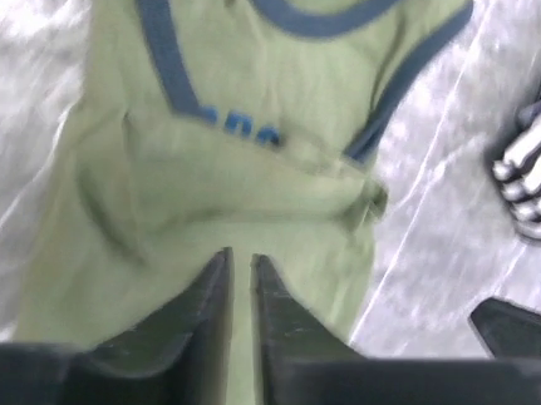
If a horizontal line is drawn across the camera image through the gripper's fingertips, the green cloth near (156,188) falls above it.
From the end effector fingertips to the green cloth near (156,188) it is 13.1cm.
